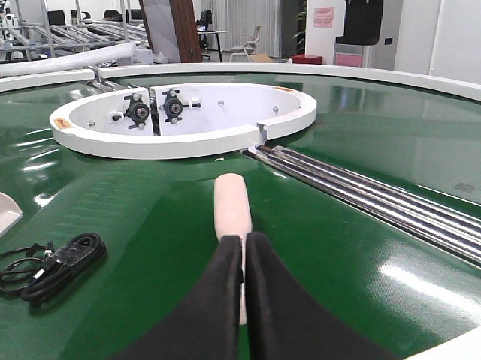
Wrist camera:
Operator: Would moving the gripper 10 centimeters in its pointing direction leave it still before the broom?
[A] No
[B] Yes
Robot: B
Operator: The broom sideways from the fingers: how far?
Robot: 0.8 centimeters left
